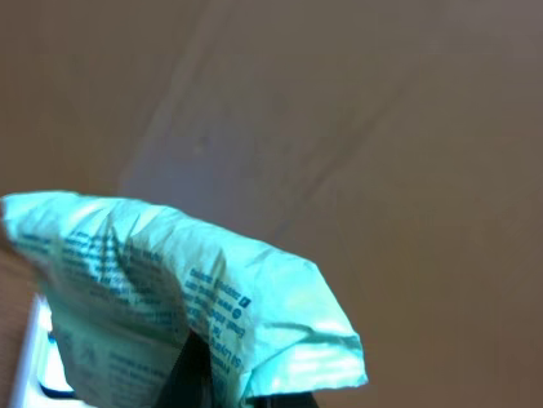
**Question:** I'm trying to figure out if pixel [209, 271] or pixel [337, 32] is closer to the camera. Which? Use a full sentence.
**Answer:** Of pixel [209, 271] and pixel [337, 32], the camera is closer to pixel [209, 271].

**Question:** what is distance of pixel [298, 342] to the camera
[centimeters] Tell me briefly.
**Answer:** The scene depth at pixel [298, 342] is 7.6 cm.

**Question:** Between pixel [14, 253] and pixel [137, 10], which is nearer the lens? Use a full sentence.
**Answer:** In the depth comparison of pixel [137, 10] and pixel [14, 253], the closer one is pixel [137, 10].

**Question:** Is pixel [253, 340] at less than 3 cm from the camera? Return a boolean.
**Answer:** false

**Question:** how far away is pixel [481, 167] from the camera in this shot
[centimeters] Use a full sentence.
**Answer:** In this image, the depth of pixel [481, 167] is roughly 31.6 cm.

